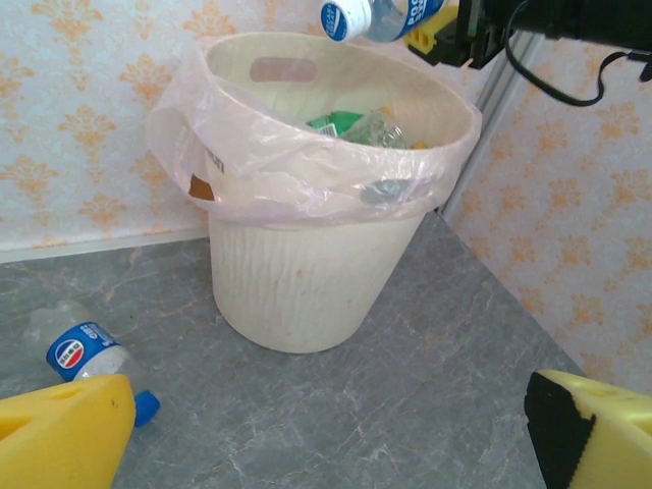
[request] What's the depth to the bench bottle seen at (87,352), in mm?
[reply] Roughly 381 mm from the viewpoint.
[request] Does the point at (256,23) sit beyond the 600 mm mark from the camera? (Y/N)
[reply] N
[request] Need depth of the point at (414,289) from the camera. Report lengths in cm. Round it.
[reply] Roughly 63 cm.
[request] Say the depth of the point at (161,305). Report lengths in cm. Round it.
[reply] About 51 cm.
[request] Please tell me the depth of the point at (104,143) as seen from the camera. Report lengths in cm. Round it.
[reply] Looks like 50 cm.
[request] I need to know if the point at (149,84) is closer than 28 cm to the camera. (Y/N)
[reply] N
